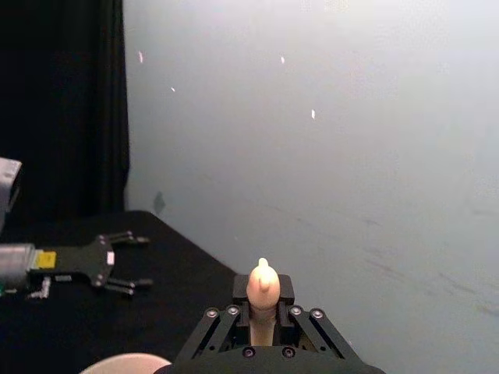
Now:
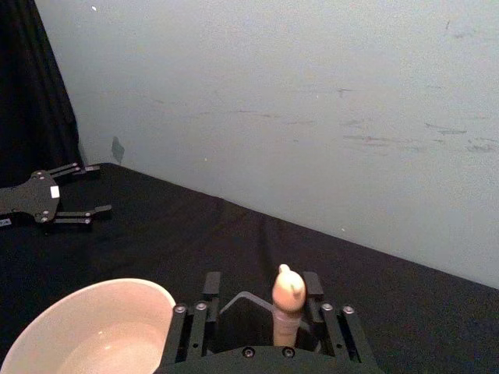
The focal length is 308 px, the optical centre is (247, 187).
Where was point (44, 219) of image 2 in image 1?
[98, 283]
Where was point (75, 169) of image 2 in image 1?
[129, 238]
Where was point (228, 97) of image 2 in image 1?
[268, 194]
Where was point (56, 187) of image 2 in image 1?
[112, 253]
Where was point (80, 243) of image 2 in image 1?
[110, 295]
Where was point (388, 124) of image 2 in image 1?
[406, 262]
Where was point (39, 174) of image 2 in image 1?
[101, 238]
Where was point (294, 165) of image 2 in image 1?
[315, 269]
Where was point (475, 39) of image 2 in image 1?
[491, 218]
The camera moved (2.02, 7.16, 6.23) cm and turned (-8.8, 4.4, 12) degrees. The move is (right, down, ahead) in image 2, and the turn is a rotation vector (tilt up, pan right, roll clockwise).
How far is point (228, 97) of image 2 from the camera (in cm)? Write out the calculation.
In image 1: (268, 194)
Lens distortion: small
Corrected for the turn = (268, 194) rotated by (8.8, -4.4, -12) degrees = (241, 145)
Parallax in y = 145 - 97 = 48 px
Pixels from centre = 145 - 187 = -42 px
Depth = (focal length · move down - pixels from centre · move ahead) / parallax = (308 · 7.16 - (-42) · 6.23) / 48 = (2205.28 - (-261.66)) / 48 = 2466.94 / 48 = 51.4 cm
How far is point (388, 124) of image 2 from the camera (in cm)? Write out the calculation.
In image 1: (406, 262)
Lens distortion: small
Corrected for the turn = (406, 262) rotated by (8.8, -4.4, -12) degrees = (381, 182)
Parallax in y = 182 - 124 = 58 px
Pixels from centre = 182 - 187 = -5 px
Depth = (focal length · move down - pixels from centre · move ahead) / parallax = (308 · 7.16 - (-5) · 6.23) / 58 = (2205.28 - (-31.15)) / 58 = 2236.43 / 58 = 38.6 cm
